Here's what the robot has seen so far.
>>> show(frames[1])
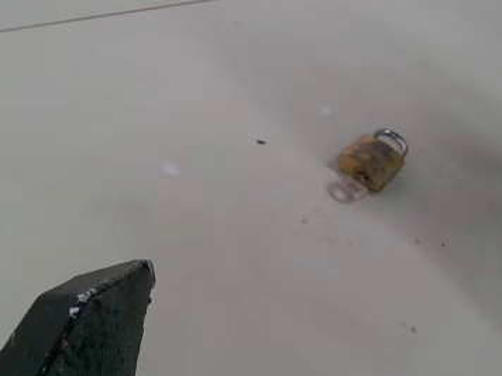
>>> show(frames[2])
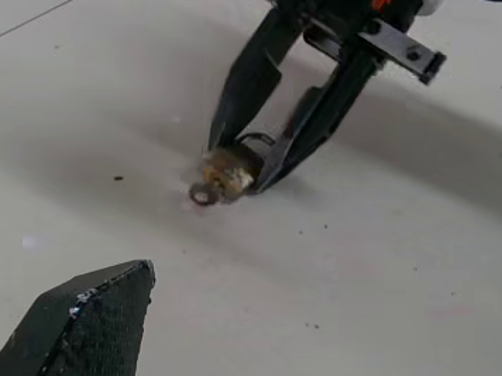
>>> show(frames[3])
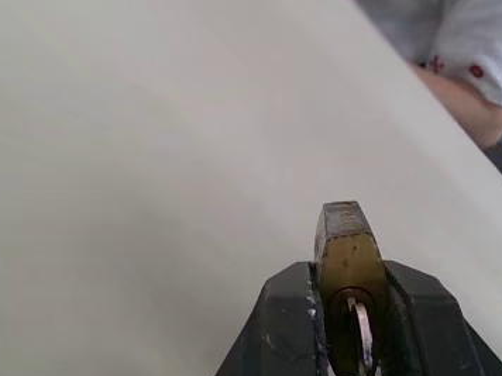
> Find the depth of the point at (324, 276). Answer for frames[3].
It's 8.8 centimetres away.
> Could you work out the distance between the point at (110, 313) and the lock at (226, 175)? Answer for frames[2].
Looks like 15.6 centimetres.
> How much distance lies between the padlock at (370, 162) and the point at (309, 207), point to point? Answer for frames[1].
Approximately 3.6 centimetres.
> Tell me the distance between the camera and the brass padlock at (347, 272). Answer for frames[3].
I'd estimate 8.8 centimetres.
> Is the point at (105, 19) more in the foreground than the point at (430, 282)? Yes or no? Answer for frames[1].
no
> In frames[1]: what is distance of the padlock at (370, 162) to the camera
I'd say 23.6 centimetres.
